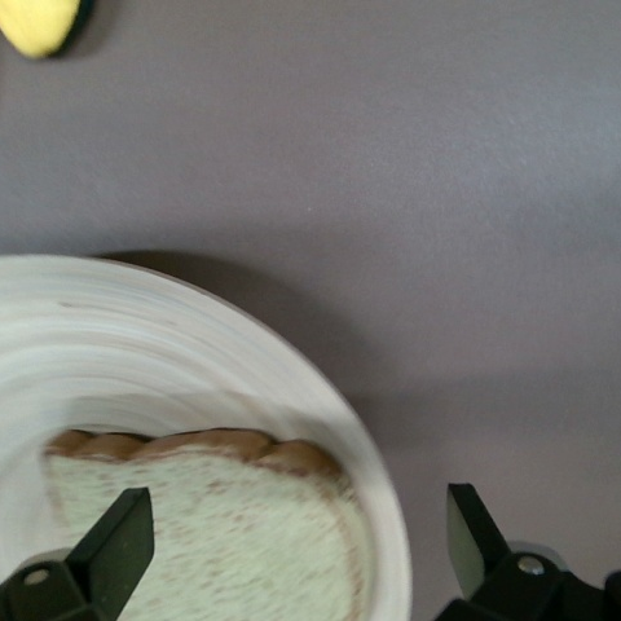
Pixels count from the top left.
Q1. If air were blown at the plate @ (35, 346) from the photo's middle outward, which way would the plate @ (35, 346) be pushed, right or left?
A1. left

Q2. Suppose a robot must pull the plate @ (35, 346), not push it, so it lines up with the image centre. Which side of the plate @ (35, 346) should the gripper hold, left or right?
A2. right

